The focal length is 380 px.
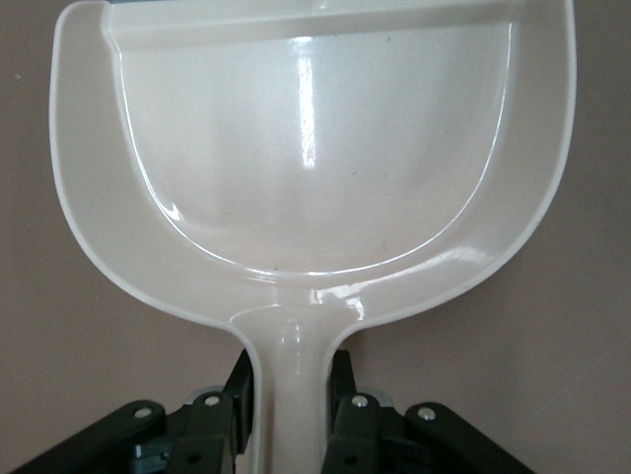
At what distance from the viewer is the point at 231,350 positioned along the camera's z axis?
0.731 ft

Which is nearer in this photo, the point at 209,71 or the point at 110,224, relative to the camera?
the point at 110,224

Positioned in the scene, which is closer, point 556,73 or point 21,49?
point 556,73

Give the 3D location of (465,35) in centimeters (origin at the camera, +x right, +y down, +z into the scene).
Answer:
(7.7, -10.7, 19.7)

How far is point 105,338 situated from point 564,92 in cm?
28.2

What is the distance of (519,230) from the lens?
15.9cm

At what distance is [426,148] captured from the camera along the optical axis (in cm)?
20.1

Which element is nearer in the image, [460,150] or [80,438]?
[80,438]

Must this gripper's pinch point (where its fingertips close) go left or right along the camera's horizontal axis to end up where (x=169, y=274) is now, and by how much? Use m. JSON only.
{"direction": "left", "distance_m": 0.059}

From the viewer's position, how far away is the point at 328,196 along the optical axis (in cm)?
20.6

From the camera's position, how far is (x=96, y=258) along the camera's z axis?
15.5cm

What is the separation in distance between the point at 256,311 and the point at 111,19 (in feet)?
0.582

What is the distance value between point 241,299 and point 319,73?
0.410 feet

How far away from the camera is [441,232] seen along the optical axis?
0.195 meters

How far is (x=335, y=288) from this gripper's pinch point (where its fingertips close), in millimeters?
50

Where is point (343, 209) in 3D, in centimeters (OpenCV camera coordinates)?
(1.3, -1.7, 20.6)

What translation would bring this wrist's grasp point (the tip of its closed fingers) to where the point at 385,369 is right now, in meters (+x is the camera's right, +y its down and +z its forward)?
(0.048, 0.010, 0.050)

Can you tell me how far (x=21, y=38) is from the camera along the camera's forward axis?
8.59 inches

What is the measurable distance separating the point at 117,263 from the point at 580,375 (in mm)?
240

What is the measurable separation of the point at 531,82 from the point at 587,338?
13.7 centimetres

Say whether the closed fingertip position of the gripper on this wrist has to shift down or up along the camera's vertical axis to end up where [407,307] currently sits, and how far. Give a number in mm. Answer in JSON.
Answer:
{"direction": "up", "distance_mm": 36}

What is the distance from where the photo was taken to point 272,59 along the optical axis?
205mm

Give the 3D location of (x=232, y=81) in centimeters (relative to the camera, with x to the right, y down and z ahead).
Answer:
(-4.7, -8.7, 20.8)

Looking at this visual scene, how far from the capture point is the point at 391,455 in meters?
0.107

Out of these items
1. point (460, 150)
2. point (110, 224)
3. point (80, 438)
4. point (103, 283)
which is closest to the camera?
point (80, 438)

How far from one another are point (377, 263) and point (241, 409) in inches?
3.99

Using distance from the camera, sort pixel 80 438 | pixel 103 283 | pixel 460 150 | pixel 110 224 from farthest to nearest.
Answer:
pixel 103 283, pixel 460 150, pixel 110 224, pixel 80 438
